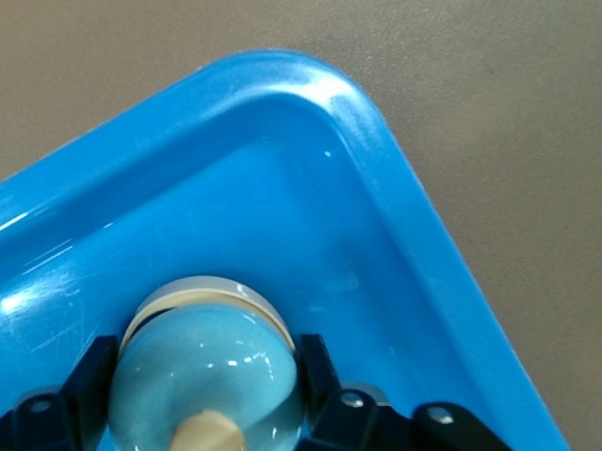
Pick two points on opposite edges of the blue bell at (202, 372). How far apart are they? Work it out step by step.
True size: about 5.3 cm
Opposite edges: (114, 372), (297, 372)
Size in pixels = 297 - 114 = 183 px
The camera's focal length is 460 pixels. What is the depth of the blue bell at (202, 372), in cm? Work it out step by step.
Distance = focal length * true size / size in pixels = 460 * 5.3 / 183 = 13.3 cm
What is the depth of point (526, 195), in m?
0.163
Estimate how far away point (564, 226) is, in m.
0.163
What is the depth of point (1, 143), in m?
0.164
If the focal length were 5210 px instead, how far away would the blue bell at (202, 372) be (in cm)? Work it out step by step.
Distance = focal length * true size / size in pixels = 5210 * 5.3 / 183 = 150.9 cm
